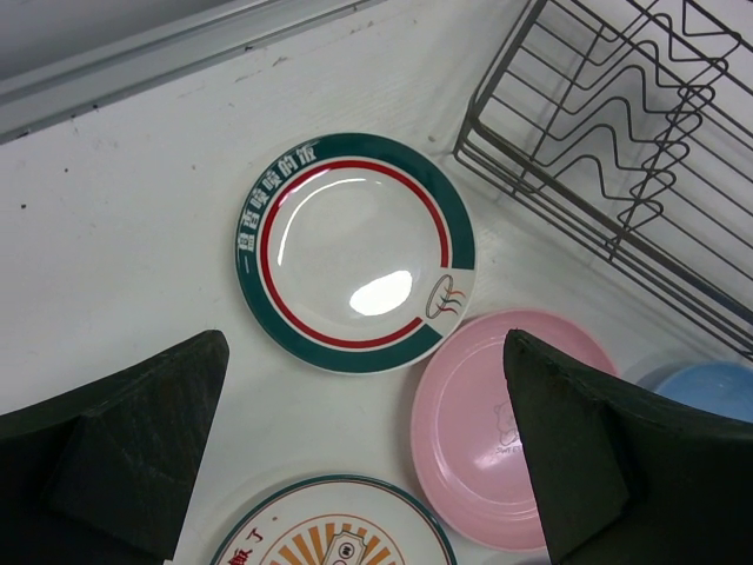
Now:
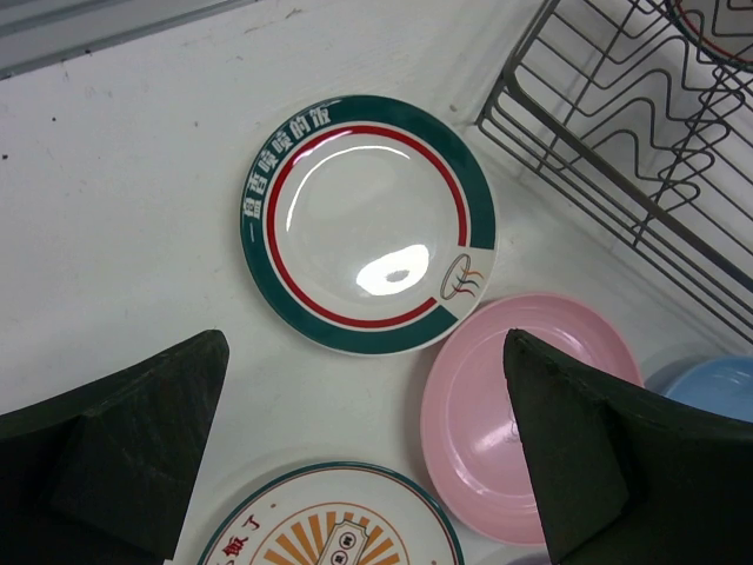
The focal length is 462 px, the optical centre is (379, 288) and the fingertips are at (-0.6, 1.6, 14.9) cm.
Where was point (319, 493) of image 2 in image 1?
[318, 506]
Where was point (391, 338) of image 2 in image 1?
[380, 357]
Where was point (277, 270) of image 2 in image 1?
[271, 298]
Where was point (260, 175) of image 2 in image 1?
[253, 212]
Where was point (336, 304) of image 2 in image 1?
[328, 327]
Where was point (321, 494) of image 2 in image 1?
[320, 507]
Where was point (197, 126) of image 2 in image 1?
[194, 169]
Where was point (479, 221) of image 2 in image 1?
[459, 244]
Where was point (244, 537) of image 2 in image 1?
[248, 549]
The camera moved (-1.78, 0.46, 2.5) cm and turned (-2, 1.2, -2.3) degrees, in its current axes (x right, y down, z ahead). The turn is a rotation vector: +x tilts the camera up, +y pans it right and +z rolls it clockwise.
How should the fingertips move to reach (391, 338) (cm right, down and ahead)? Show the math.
Same point in image 1: (380, 357)
Lens distortion: small
Without the rotation = (380, 357) rotated by (2, -1.2, 2.3) degrees = (368, 340)
Shift in x = 368 - 391 = -23 px
Pixels from centre = 368 - 379 = -11 px
Depth = (focal length × move right - pixels from centre × move ahead) / shift = (462 × (-1.78) - (-11) × 2.5) / (-23) = (-822.36 - (-27.5)) / (-23) = -794.86 / (-23) = 34.6 cm
Right of the camera = (x - centre x) × depth / focal length = (391 - 379) × 34.6 / 462 = 0.9 cm
Down from the camera = (y - centre y) × depth / focal length = (338 - 288) × 34.6 / 462 = 3.7 cm
Offset = (right, down, depth) - fingertips = (0.9, 3.7, 34.6) - (-0.6, 1.6, 14.9) = (1.5, 2.1, 19.7) cm
Would closing now pinch that exact spot? no
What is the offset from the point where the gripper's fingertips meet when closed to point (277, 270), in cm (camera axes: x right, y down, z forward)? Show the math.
Same point in image 1: (271, 298)
Lens distortion: small
Without the rotation = (271, 298) rotated by (2, -1.2, 2.3) degrees = (261, 277)
Shift in x = 261 - 277 = -16 px
Pixels from centre = 261 - 379 = -118 px
Depth = (focal length × move right - pixels from centre × move ahead) / shift = (462 × (-1.78) - (-118) × 2.5) / (-16) = (-822.36 - (-295)) / (-16) = -527.36 / (-16) = 33.0 cm
Right of the camera = (x - centre x) × depth / focal length = (277 - 379) × 33.0 / 462 = -7.3 cm
Down from the camera = (y - centre y) × depth / focal length = (270 - 288) × 33.0 / 462 = -1.3 cm
Offset = (right, down, depth) - fingertips = (-7.3, -1.3, 33.0) - (-0.6, 1.6, 14.9) = (-6.7, -2.9, 18.1) cm
Would closing now pinch that exact spot? no
